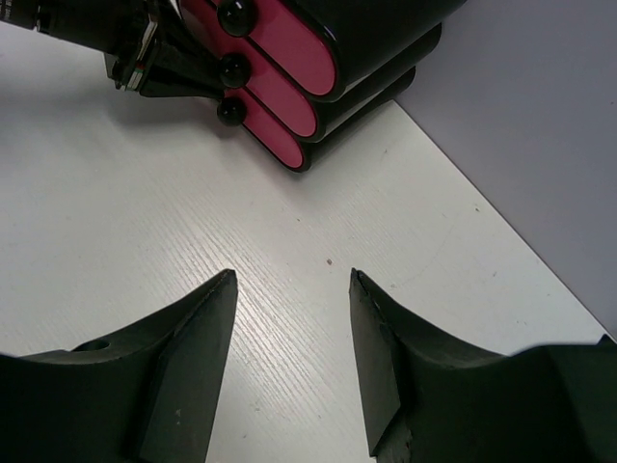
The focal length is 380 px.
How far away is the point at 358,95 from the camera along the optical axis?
0.342 metres

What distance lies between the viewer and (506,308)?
16.74 inches

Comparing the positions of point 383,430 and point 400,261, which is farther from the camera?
point 400,261

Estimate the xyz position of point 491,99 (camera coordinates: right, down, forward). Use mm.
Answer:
(192, -144, 393)

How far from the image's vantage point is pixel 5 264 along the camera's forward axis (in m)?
0.329

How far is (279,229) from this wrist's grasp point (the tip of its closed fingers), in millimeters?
251

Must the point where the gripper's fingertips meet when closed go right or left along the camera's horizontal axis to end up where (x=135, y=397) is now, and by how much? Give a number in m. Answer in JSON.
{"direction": "left", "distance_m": 0.023}

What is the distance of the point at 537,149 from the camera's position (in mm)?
386

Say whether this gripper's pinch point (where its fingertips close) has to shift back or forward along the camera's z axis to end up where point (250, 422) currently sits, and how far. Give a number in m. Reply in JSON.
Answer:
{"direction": "forward", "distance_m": 0.181}

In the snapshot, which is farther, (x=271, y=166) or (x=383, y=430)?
(x=271, y=166)

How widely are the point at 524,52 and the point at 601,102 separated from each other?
3.10 inches

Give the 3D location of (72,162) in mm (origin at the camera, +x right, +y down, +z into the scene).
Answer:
(-236, -75, 373)

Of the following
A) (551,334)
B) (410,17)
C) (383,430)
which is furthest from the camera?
(551,334)

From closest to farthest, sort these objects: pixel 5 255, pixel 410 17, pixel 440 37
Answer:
1. pixel 410 17
2. pixel 5 255
3. pixel 440 37

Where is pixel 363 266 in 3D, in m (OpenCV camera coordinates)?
(0.059, 0.031, 0.404)

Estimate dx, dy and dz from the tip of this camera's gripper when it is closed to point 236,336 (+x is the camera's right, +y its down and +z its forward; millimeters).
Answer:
(-61, 76, 203)

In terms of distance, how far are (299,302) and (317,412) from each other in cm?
10.2

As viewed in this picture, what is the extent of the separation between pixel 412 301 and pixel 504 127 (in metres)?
0.210

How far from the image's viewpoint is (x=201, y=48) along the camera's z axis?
1.116ft

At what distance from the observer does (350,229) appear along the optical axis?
0.416 m

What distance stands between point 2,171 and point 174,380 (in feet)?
1.282

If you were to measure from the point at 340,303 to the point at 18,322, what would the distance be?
287 mm

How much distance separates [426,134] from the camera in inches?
19.14

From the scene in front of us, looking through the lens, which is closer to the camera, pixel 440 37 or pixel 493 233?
pixel 440 37

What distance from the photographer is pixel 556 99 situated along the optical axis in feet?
1.135

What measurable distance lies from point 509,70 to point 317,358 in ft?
1.099

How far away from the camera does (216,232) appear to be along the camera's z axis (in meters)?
0.381
